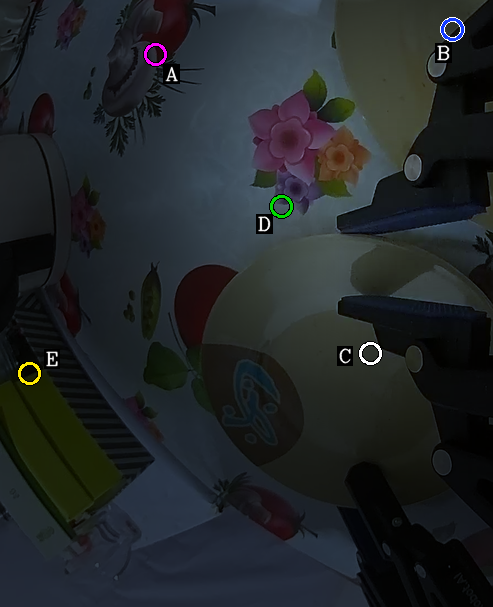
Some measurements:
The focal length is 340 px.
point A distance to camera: 0.155 m
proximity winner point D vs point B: point B
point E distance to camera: 0.311 m
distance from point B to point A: 0.159 m
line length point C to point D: 0.076 m
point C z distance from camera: 0.139 m
